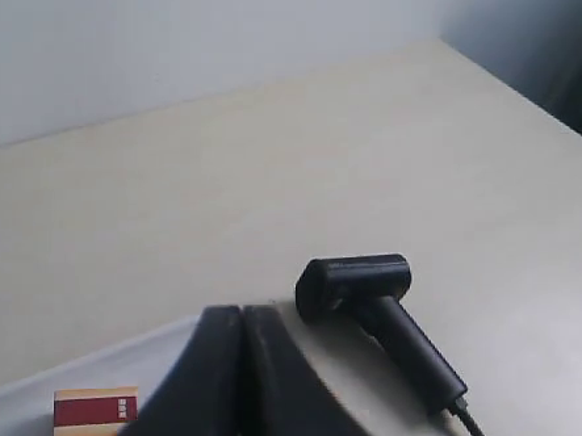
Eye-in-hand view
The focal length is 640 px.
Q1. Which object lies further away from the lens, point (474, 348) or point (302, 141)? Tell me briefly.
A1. Point (302, 141), it's more distant.

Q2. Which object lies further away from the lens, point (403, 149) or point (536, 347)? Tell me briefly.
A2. Point (403, 149), it's more distant.

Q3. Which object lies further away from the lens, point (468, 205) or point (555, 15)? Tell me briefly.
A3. Point (555, 15), it's more distant.

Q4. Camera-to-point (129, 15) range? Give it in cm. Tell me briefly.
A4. I'd say 66.0cm.

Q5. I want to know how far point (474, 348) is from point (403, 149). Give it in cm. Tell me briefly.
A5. Roughly 29.9cm in a straight line.

